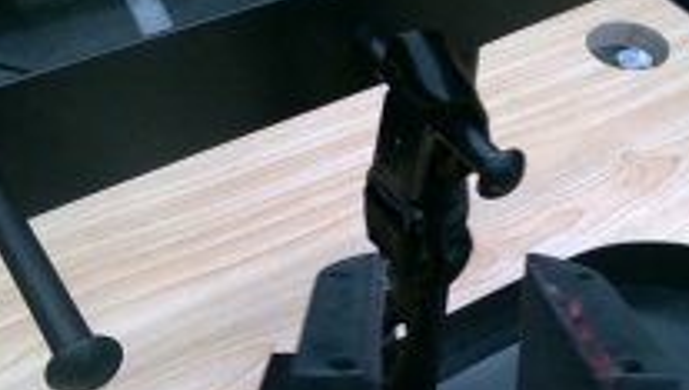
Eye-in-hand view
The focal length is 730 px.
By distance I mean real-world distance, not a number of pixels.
* **measured distance point x=407, y=291 to point x=480, y=338:** 6 in.
* **point x=34, y=211 distance to camera:** 5 in.
* **camera depth of point x=660, y=281:** 12 in.
* **distance from camera to point x=297, y=35:** 5 in.
* **farther from lens, point x=407, y=291 or point x=284, y=235:** Point x=284, y=235.
